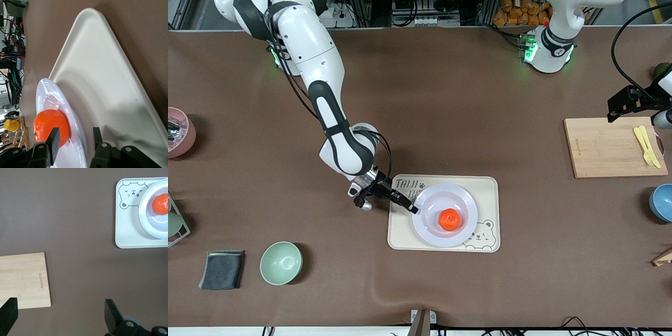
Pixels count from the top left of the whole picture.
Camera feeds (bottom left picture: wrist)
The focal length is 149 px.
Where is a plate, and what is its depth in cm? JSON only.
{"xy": [146, 219], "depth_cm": 58.3}
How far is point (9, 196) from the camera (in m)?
0.574
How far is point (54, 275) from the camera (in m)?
0.628
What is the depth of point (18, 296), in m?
0.632
